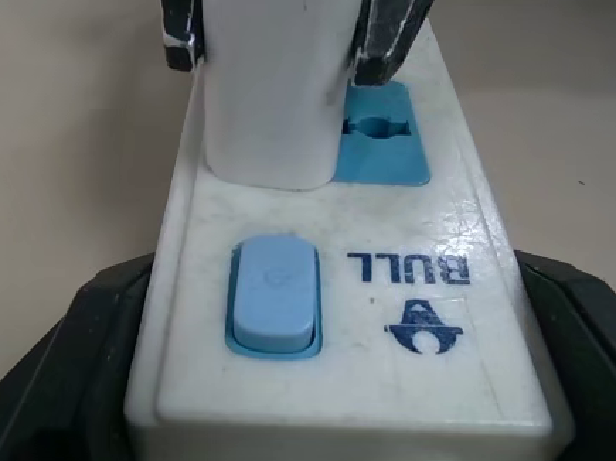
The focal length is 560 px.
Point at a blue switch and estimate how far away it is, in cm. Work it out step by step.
Position in the image: (275, 320)
Opposite edges: (231, 296), (317, 296)
Size in the image = 317 − 231 = 86 px
Actual size ≈ 1.2 cm
Depth = focal length × actual size ÷ size in the image = 560 × 1.2 ÷ 86 = 7.8 cm
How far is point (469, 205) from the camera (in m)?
0.098
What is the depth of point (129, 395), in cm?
7.1
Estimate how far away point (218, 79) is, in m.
0.085
